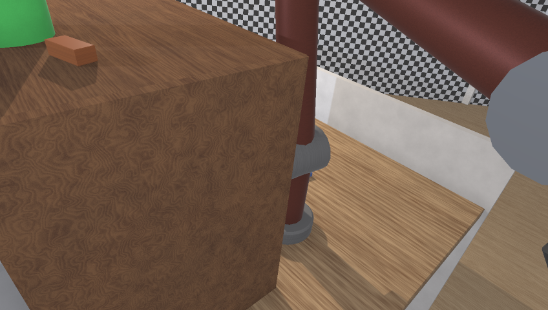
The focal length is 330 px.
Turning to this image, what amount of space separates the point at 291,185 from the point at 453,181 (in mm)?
466

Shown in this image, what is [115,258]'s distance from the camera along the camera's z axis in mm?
298

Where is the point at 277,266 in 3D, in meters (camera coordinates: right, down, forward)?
(0.006, 0.177, 0.529)

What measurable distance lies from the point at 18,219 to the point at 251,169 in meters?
0.206

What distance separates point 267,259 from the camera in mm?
493

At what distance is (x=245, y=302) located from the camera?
0.514m

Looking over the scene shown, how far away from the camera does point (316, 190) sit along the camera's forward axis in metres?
0.784

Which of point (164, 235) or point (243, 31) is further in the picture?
point (243, 31)

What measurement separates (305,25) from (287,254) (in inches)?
15.80

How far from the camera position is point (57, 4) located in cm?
43.3

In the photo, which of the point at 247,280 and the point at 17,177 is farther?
the point at 247,280

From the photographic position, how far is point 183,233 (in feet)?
1.120

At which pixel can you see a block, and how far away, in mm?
[71,50], 265 mm

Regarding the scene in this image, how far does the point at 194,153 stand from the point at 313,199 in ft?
1.621

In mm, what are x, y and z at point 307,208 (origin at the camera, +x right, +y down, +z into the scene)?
(69, 109, 681)

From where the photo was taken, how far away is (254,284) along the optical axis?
1.656 feet

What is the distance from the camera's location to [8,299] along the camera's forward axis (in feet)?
0.879

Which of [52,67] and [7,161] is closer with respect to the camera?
[7,161]
